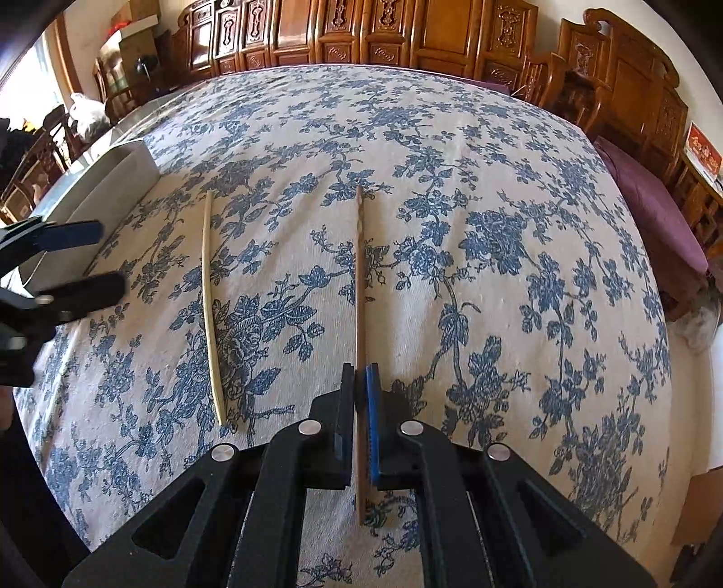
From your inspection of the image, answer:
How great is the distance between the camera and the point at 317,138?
0.248m

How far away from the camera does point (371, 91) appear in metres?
0.335

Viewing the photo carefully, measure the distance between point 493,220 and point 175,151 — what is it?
0.390 meters

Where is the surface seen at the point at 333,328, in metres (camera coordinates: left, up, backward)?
(0.014, -0.012, -0.144)

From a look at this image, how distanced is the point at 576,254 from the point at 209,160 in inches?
14.36

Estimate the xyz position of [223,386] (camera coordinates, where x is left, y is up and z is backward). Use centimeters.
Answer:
(7.1, -4.2, -12.8)

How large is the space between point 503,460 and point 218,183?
27.9 centimetres

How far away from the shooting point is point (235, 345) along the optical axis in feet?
0.459

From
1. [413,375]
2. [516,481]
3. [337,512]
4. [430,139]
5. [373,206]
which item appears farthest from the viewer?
[430,139]

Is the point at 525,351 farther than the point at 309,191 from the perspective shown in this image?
No

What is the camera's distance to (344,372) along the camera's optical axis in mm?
114

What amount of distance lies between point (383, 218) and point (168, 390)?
175 millimetres

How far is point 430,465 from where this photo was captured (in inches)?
2.42

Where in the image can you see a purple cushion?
[650, 203]

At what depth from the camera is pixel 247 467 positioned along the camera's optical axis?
0.217 ft

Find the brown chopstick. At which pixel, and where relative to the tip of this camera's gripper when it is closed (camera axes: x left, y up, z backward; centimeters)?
(360, 271), offset (0.1, 5.6, -2.9)

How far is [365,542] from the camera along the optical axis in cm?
9.0

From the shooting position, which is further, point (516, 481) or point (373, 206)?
point (373, 206)

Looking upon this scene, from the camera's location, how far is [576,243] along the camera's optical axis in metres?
0.176
